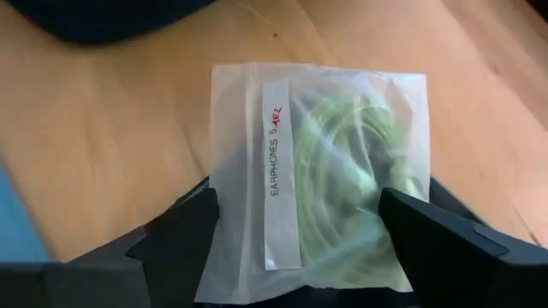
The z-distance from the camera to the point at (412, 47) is 13.4 cm.
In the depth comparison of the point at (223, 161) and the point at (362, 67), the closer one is the point at (223, 161).
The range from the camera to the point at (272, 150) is 10.2 cm.
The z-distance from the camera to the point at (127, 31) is 12.7 cm.
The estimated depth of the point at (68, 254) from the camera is 9.6 cm.
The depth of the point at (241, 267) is 9.3 cm.
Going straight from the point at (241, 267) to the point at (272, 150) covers 4.2 cm.
